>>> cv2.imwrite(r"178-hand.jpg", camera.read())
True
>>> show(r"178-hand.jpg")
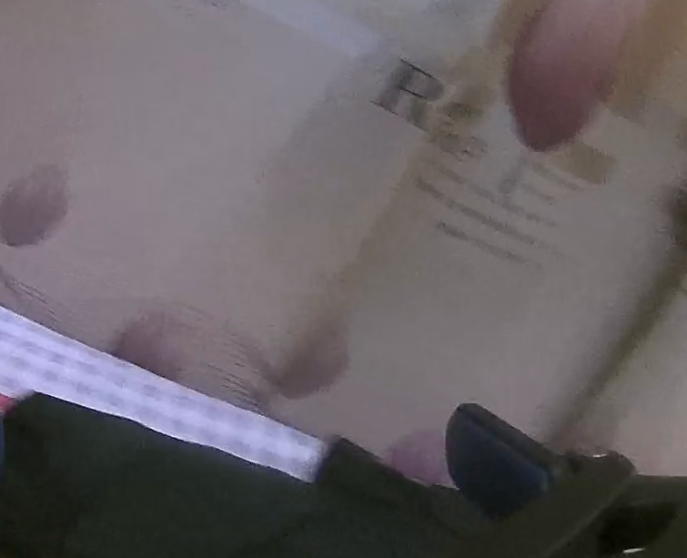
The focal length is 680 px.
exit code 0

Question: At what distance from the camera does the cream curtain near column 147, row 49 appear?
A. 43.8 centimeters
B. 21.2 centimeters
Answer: A

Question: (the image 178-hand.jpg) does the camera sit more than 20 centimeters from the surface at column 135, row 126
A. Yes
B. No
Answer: A

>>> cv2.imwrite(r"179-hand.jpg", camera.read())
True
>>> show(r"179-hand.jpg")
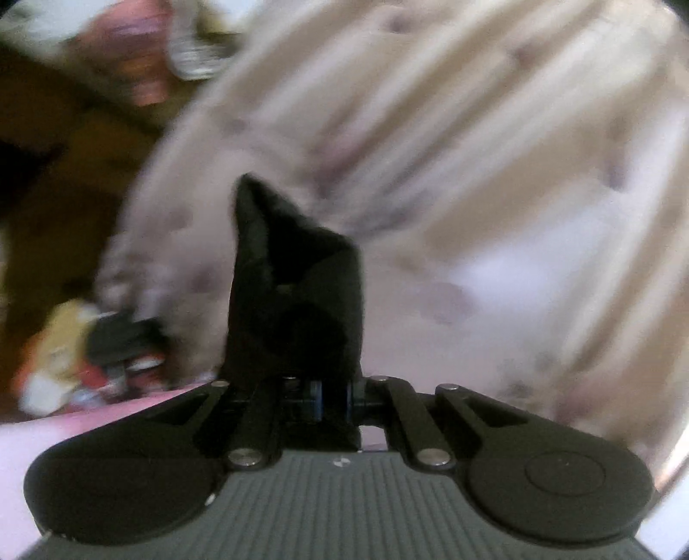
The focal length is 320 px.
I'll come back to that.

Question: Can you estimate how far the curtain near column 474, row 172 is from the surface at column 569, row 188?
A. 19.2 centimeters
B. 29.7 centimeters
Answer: A

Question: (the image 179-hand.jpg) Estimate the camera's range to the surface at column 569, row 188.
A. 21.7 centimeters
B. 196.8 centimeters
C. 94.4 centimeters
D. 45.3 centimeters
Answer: D

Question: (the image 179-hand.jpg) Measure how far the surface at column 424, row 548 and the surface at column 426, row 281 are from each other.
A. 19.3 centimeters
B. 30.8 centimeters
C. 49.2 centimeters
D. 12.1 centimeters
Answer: C

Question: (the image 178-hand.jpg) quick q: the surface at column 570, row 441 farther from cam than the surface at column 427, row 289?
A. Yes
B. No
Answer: A

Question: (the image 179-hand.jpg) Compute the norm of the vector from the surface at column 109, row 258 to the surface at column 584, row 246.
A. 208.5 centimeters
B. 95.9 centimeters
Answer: B

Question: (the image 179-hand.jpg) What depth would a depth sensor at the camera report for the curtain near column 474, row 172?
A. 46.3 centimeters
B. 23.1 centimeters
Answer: A

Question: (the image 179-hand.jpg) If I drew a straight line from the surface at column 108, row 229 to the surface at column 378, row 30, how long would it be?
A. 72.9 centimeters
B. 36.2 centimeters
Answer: A

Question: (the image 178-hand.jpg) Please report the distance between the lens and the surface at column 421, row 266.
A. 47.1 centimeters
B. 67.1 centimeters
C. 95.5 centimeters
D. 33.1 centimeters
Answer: A

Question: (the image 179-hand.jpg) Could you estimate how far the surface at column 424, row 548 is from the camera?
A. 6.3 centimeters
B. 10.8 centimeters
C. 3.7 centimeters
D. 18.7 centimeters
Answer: C

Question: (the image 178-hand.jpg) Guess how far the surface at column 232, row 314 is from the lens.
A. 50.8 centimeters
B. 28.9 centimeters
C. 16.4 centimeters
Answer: A

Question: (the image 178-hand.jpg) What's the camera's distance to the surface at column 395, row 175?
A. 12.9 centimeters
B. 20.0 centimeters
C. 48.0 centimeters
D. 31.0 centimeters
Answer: C

